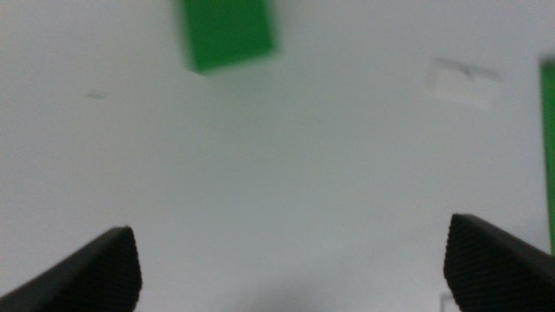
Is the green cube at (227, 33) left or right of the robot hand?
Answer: The answer is left.
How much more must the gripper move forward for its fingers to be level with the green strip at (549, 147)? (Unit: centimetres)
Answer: 17.6 centimetres.
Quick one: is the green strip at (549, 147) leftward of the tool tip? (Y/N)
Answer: N.
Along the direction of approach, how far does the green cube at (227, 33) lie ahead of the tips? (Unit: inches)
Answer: The green cube at (227, 33): 4.9 inches.
